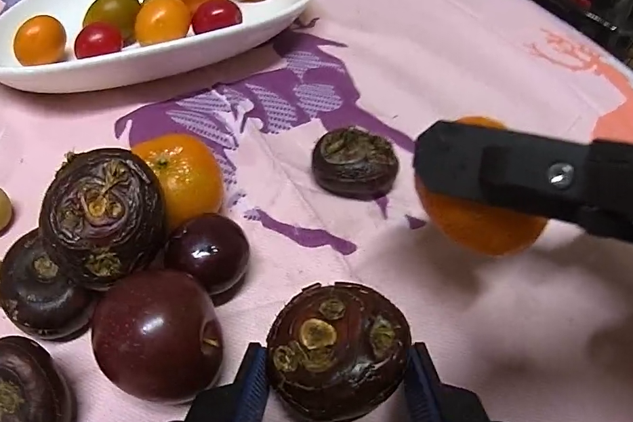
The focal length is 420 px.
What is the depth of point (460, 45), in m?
0.282
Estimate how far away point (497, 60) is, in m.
0.276
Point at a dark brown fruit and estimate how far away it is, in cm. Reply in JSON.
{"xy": [339, 343], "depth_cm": 10.5}
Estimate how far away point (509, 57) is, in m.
0.282
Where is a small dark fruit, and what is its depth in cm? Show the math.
Location: (211, 248)
Edge pixels: (175, 230), (245, 272)
Size in the image = √((245 - 175)² + (272 - 230)²) = 82 px
Actual size ≈ 2.7 cm
Depth = focal length × actual size / size in the image = 420 × 2.7 / 82 = 13.8 cm
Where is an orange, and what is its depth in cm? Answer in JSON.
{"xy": [485, 230], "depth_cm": 10.6}
